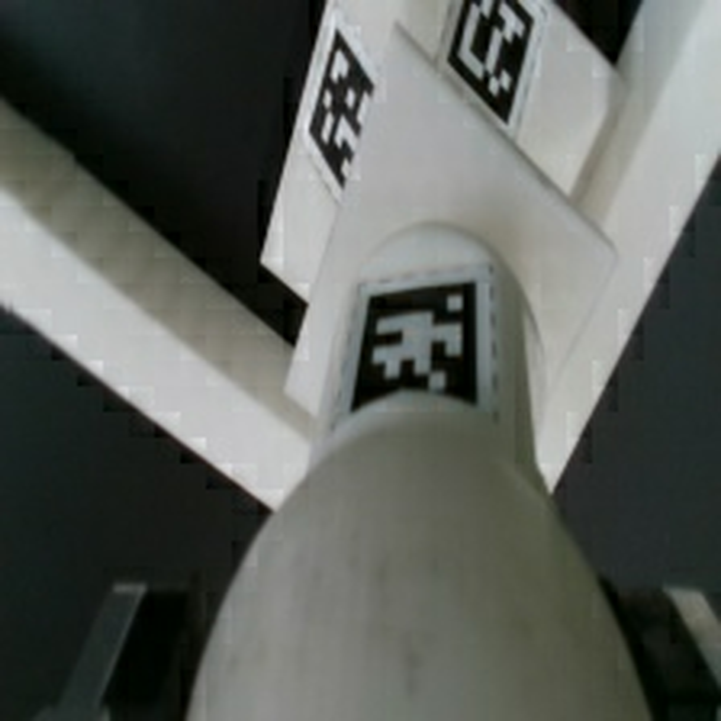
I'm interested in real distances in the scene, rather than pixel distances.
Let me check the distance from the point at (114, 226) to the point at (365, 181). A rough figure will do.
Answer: 10 cm.
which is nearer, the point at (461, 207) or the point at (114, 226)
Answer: The point at (461, 207).
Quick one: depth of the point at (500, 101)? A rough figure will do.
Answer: 14 cm.
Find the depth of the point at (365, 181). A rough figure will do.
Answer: 11 cm.
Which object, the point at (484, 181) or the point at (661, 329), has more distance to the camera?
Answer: The point at (661, 329).
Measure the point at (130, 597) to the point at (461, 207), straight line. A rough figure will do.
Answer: 8 cm.
